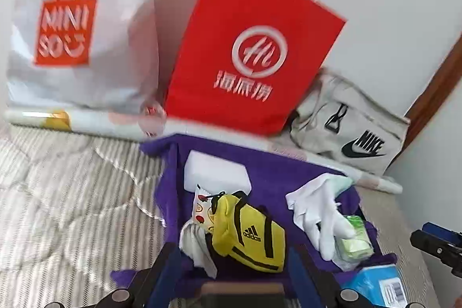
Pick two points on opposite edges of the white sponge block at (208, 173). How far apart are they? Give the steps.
Real size: about 8.7 cm
Edge pixels: (184, 170), (250, 179)
Size in the image = sqrt((250 - 184)^2 + (179 - 170)^2) = 67 px
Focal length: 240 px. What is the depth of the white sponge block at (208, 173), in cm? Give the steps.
Distance = focal length * real size / size in the image = 240 * 8.7 / 67 = 31.2 cm
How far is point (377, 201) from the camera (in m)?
0.524
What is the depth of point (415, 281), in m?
0.397
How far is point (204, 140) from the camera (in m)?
0.334
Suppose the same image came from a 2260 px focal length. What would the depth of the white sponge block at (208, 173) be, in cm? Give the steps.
Distance = focal length * real size / size in the image = 2260 * 8.7 / 67 = 293.5 cm
